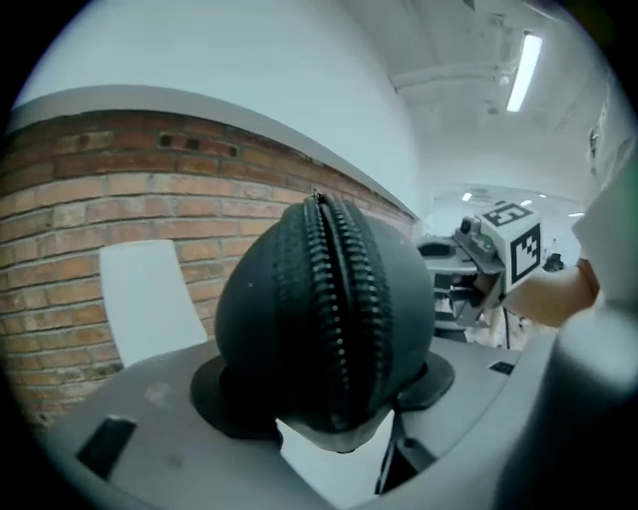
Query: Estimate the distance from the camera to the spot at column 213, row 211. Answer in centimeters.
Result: Approximately 36.1cm.
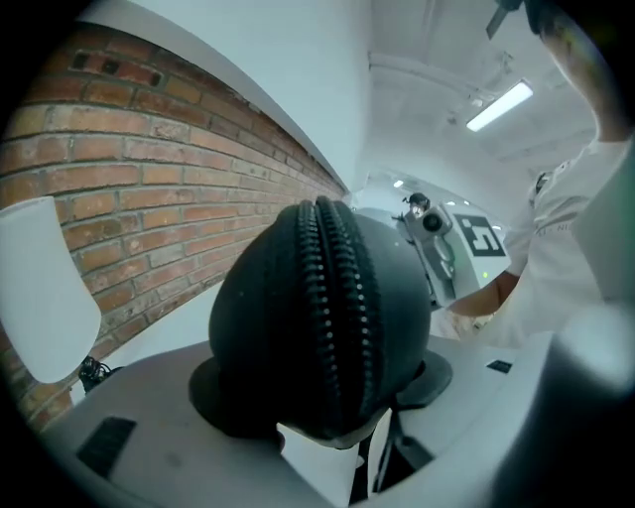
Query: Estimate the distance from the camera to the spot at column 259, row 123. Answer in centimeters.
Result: Approximately 46.9cm.
